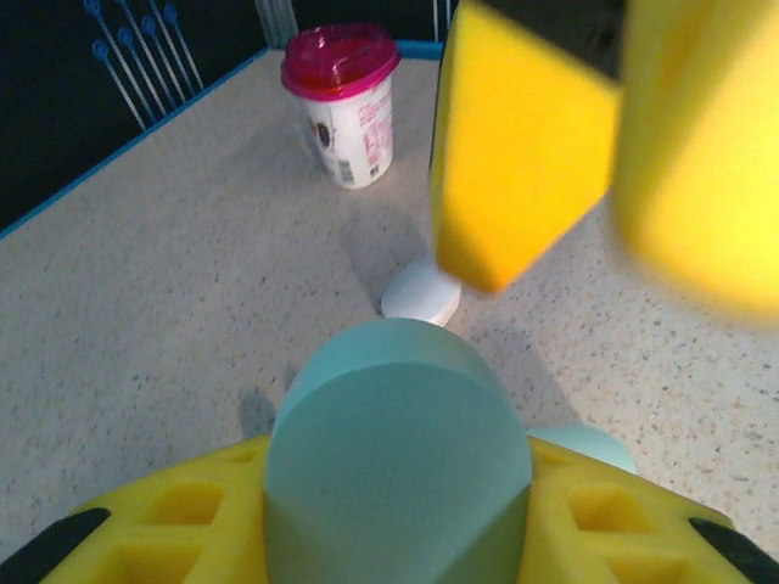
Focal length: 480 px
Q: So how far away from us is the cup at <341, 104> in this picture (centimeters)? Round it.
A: Roughly 35 centimeters.
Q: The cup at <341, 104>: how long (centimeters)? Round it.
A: I make the cup at <341, 104> about 12 centimeters.
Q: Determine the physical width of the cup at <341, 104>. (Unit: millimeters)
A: roughly 82 millimeters
